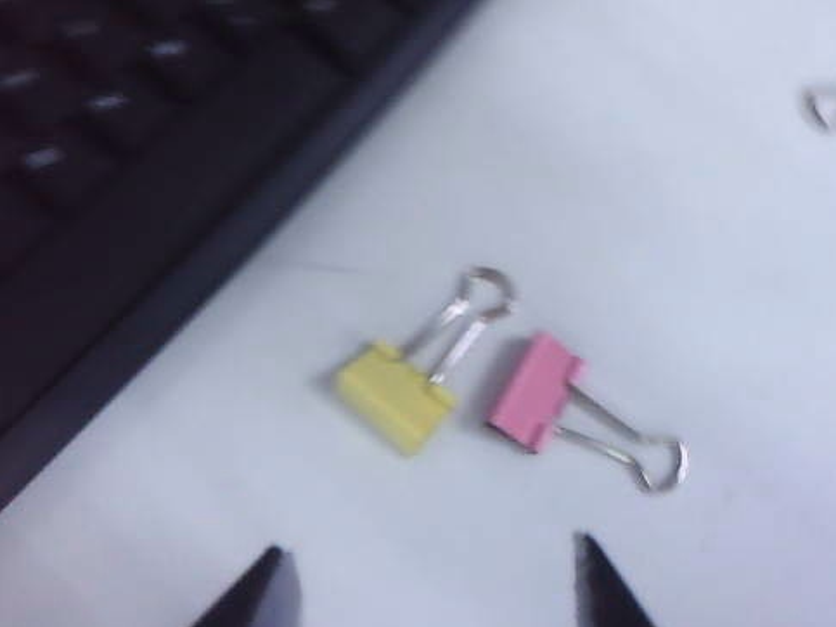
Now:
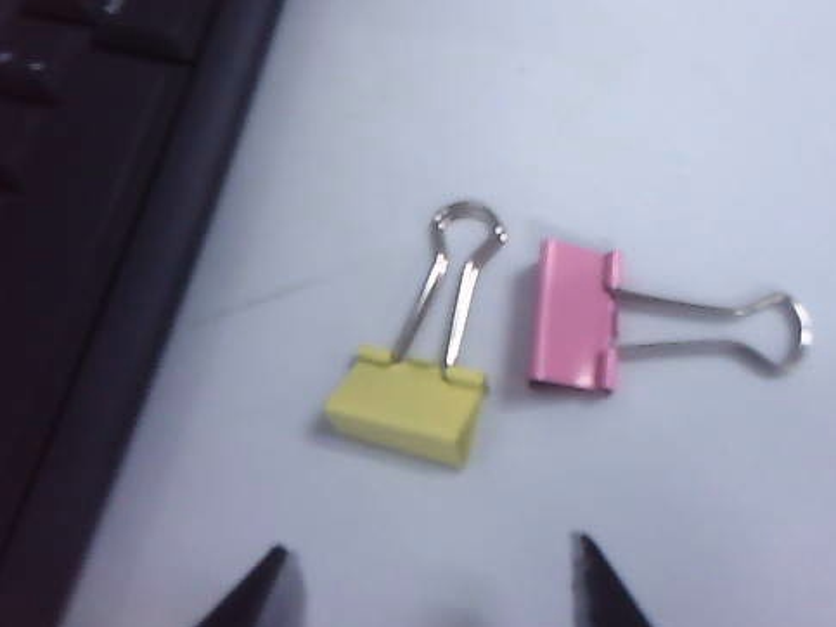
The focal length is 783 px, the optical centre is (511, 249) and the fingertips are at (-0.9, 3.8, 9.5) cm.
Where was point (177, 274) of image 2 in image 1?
[270, 223]
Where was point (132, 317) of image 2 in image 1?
[227, 245]
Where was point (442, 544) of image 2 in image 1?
[374, 504]
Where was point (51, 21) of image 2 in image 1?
out of view
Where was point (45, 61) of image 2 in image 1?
[253, 18]
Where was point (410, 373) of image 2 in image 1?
[405, 375]
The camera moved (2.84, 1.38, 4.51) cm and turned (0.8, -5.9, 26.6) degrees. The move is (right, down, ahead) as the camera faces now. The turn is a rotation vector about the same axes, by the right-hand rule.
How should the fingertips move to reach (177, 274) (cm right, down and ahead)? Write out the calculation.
Match in image 1: (270, 223)
Lens distortion: small
Corrected for the turn = (270, 223) rotated by (-0.8, 5.9, -26.6) degrees = (369, 324)
Disparity in x = 369 − 177 = 192 px
Pixels from centre = 369 − 511 = -142 px
Depth = (focal length × move right − pixels from centre × move ahead) / disparity = (783 × 2.84 − (-142) × 4.51) / 192 = (2223.72 − (-640.42)) / 192 = 2864.14 / 192 = 14.9 cm
Right of the camera = (x − centre x) × depth / focal length = (177 − 511) × 14.9 / 783 = -6.4 cm
Down from the camera = (y − centre y) × depth / focal length = (274 − 249) × 14.9 / 783 = 0.5 cm
Offset = (right, down, depth) − fingertips = (-6.4, 0.5, 14.9) − (-0.9, 3.8, 9.5) = (-5.5, -3.3, 5.4) cm
Between the fingers? no
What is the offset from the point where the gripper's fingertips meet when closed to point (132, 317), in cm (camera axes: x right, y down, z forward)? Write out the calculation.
Match in image 1: (227, 245)
Lens distortion: small
Corrected for the turn = (227, 245) rotated by (-0.8, 5.9, -26.6) degrees = (342, 361)
Disparity in x = 342 − 132 = 210 px
Pixels from centre = 342 − 511 = -169 px
Depth = (focal length × move right − pixels from centre × move ahead) / disparity = (783 × 2.84 − (-169) × 4.51) / 210 = (2223.72 − (-762.19)) / 210 = 2985.91 / 210 = 14.2 cm
Right of the camera = (x − centre x) × depth / focal length = (132 − 511) × 14.2 / 783 = -6.9 cm
Down from the camera = (y − centre y) × depth / focal length = (317 − 249) × 14.2 / 783 = 1.2 cm
Offset = (right, down, depth) − fingertips = (-6.9, 1.2, 14.2) − (-0.9, 3.8, 9.5) = (-6.0, -2.6, 4.7) cm
Between the fingers? no
